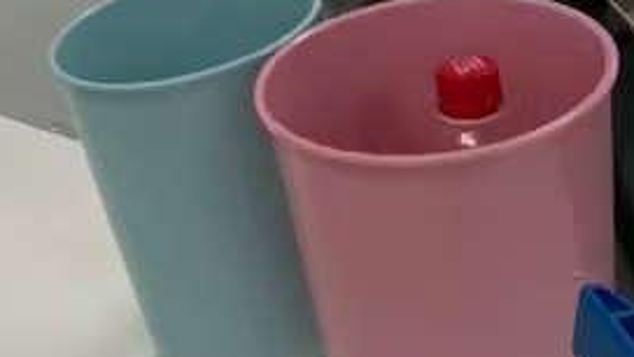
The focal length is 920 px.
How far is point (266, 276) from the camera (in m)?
0.531
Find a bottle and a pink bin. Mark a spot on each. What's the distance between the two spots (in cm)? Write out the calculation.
Bottle: pixel (469, 99), depth: about 44.2 cm
Pink bin: pixel (446, 323), depth: about 39.6 cm
Gap in the image plane: about 9.8 cm
Depth gap = 44.2 - 39.6 = 4.6 cm
Distance = sqrt(gap in the image plane^2 + depth gap^2) = sqrt(9.8^2 + 4.6^2) = 10.8 cm
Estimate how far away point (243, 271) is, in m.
0.526
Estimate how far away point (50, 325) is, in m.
0.664
